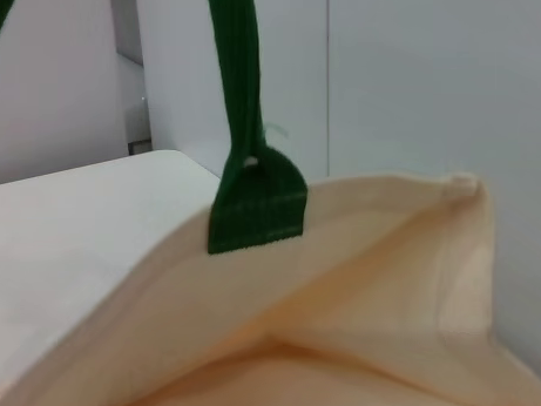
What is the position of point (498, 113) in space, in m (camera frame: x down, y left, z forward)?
(-0.051, -0.129, 0.400)

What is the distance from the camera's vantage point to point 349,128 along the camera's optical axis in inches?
21.03

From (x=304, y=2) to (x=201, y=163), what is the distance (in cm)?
30.9

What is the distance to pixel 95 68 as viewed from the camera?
87.7cm

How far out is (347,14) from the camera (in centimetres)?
50.6

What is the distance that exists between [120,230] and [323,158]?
218mm

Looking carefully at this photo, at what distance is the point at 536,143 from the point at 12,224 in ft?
1.659

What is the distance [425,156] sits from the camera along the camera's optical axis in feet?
1.519

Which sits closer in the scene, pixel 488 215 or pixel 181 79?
pixel 488 215

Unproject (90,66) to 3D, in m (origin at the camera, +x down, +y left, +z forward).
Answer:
(-0.167, 0.219, 0.873)

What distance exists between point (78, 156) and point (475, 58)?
0.614m

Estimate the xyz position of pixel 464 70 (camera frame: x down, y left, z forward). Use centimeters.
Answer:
(-7.8, -11.4, 41.6)

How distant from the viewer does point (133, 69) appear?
3.000 ft

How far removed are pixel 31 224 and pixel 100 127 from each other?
24.3 cm

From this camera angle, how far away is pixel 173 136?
2.861ft

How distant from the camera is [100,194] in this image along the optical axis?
29.75 inches

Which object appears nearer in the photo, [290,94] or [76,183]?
[290,94]

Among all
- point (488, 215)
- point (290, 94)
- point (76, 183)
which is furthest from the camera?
point (76, 183)

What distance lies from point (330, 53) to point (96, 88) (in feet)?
1.441

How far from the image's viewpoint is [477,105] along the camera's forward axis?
41.2 cm

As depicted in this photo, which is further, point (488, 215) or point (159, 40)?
point (159, 40)

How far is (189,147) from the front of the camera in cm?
83.0

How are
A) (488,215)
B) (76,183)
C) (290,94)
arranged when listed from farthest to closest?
(76,183)
(290,94)
(488,215)
